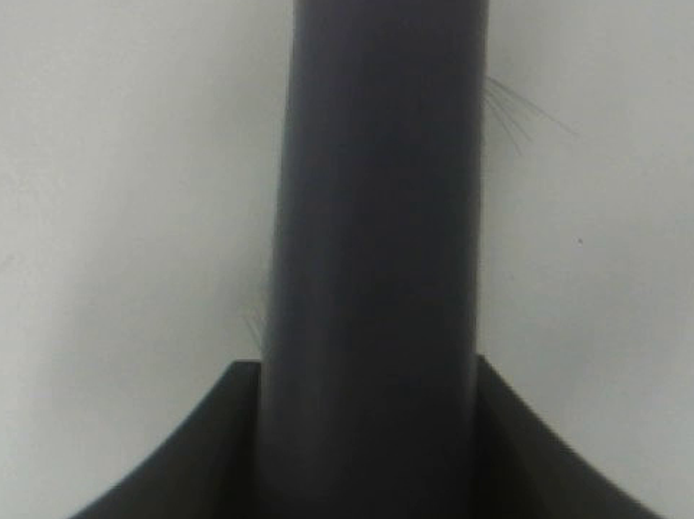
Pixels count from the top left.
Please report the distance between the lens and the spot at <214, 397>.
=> The distance between the lens and the spot at <214, 397> is 103 mm.
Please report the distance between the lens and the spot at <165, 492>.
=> The distance between the lens and the spot at <165, 492> is 80 mm.
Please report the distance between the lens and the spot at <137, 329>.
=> The distance between the lens and the spot at <137, 329> is 192 mm.
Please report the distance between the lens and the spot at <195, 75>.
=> The distance between the lens and the spot at <195, 75> is 189 mm.
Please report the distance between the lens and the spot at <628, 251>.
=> The distance between the lens and the spot at <628, 251> is 221 mm.
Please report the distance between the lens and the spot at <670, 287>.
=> The distance between the lens and the spot at <670, 287> is 226 mm.
